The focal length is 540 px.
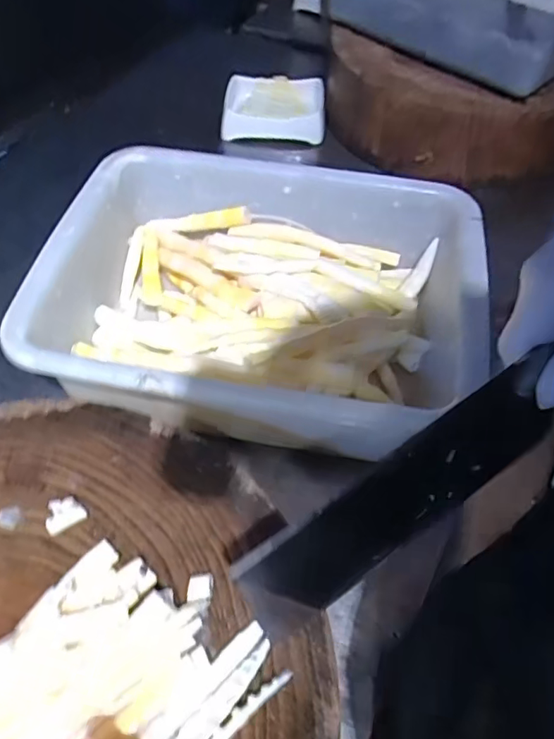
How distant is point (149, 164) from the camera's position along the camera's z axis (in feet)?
2.003

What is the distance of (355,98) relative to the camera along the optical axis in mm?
778

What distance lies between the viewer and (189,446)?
1.345 feet

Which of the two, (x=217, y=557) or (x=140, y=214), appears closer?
(x=217, y=557)

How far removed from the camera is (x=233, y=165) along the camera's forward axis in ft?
1.995

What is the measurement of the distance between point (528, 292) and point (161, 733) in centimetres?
32.2

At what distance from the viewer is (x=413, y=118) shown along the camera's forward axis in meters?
0.743

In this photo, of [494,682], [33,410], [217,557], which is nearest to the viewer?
[494,682]

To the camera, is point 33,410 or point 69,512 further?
point 33,410

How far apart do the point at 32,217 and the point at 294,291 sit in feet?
1.361

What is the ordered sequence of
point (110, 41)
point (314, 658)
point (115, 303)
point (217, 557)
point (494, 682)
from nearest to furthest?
1. point (494, 682)
2. point (314, 658)
3. point (217, 557)
4. point (115, 303)
5. point (110, 41)

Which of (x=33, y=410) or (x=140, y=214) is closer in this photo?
(x=33, y=410)

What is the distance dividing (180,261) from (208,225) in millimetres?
55

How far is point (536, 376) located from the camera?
0.328 meters

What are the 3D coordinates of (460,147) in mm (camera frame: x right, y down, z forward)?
(234, -284, 740)

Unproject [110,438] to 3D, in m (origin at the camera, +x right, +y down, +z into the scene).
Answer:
(-0.128, 0.053, 0.407)

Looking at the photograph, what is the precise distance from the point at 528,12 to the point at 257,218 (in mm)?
374

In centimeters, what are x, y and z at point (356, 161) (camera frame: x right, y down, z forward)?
(11.6, -30.5, 83.8)

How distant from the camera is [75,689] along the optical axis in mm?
285

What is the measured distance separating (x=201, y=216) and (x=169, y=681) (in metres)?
0.486

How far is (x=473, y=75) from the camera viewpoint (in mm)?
724

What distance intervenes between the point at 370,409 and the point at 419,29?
0.545m

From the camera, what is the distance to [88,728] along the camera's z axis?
277mm
